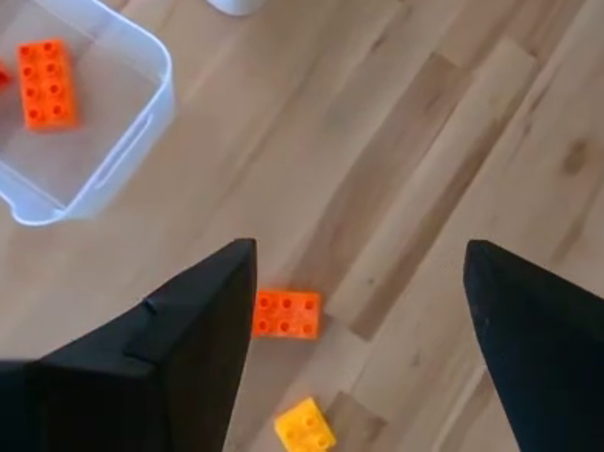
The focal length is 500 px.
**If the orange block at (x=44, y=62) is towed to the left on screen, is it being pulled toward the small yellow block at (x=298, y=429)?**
no

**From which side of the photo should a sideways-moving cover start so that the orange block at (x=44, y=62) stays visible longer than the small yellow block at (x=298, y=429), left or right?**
right

